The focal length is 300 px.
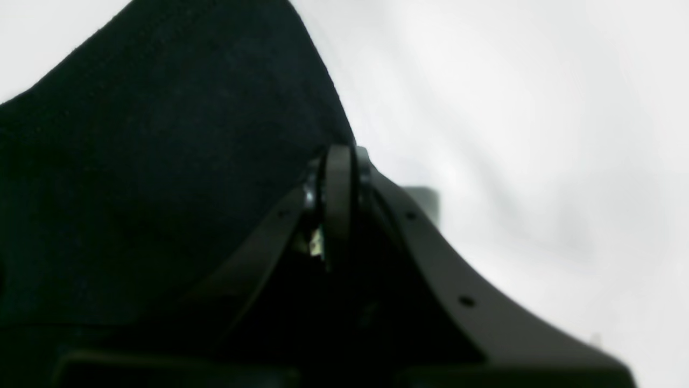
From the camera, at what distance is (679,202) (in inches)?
4.51

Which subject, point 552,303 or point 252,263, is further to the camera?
point 552,303

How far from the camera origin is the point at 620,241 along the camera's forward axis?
0.117 metres

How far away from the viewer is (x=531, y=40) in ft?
0.377

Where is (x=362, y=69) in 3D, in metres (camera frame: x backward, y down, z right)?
(-0.120, -0.051, 0.007)

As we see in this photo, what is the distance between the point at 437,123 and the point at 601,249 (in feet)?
0.274

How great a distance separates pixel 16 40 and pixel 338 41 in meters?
0.152

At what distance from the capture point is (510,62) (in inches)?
4.56

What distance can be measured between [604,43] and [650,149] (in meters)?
0.045

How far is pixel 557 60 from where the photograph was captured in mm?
115

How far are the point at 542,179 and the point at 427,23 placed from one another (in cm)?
7.7

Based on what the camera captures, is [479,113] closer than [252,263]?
No

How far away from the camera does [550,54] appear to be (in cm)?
11.5

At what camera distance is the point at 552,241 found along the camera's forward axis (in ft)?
0.393

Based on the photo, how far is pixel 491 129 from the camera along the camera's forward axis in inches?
4.64

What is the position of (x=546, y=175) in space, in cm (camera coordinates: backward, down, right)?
(-11.8, -0.7, 8.1)

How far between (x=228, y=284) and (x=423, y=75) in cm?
10.4

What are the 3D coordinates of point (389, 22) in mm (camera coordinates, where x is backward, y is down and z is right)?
(-118, -69, 18)

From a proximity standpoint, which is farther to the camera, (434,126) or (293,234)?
(434,126)

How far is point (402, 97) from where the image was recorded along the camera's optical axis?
0.119 meters

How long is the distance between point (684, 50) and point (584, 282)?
0.099 meters
